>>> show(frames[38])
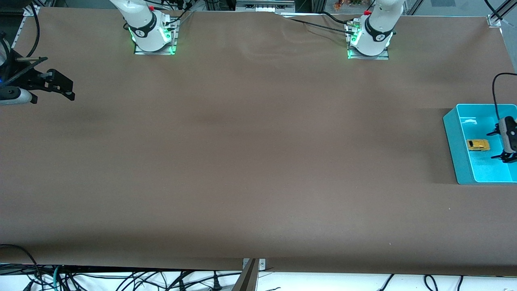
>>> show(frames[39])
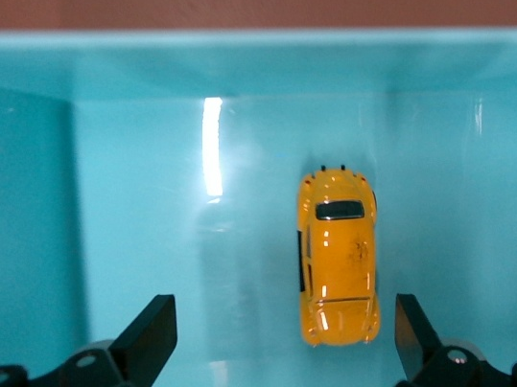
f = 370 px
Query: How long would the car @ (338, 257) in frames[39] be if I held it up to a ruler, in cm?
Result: 9.4 cm
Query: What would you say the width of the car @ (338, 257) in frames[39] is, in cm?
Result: 4.1 cm
